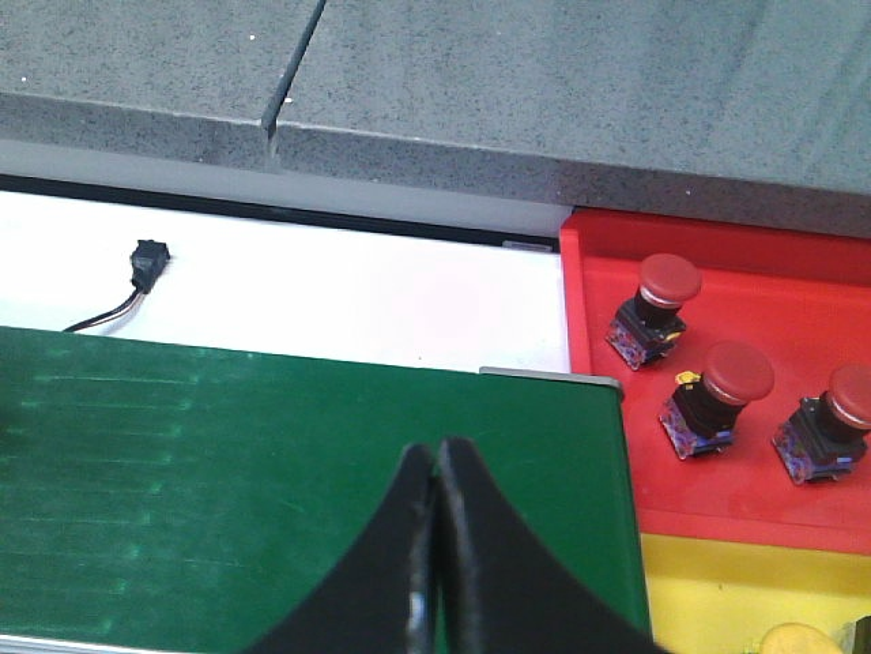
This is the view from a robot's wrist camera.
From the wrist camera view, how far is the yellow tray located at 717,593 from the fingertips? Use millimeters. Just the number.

307

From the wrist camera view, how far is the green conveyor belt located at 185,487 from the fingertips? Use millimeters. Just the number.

230

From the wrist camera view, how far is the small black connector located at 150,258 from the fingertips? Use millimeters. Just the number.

420

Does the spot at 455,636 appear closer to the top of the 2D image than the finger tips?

no

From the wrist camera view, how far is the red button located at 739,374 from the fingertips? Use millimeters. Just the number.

293

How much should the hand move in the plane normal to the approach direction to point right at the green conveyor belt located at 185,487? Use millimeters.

115 to the left / 113 down

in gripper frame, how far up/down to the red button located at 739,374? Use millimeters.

87 down

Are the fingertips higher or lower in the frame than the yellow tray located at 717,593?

higher

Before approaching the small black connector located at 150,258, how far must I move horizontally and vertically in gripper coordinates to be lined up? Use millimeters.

201 to the left / 60 down

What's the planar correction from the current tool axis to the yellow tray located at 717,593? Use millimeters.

150 to the right / 195 down

